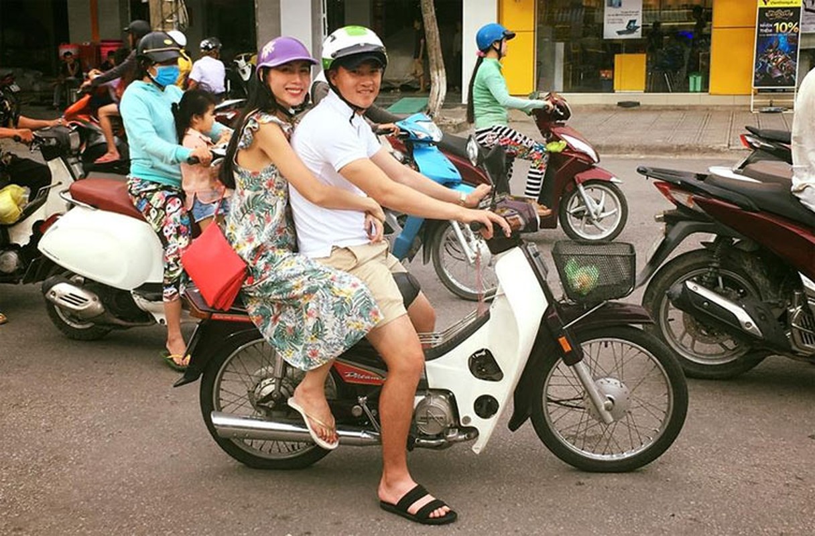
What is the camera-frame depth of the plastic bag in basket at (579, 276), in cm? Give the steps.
Opposite edges: (575, 260), (575, 291)
Physical span parallel to the image plane: about 12.1 cm
Apparent span = 291 - 260 = 31 px
Focal length: about 1030 px
Distance = focal length * physical span / apparent span = 1030 * 12.1 / 31 = 402.0 cm
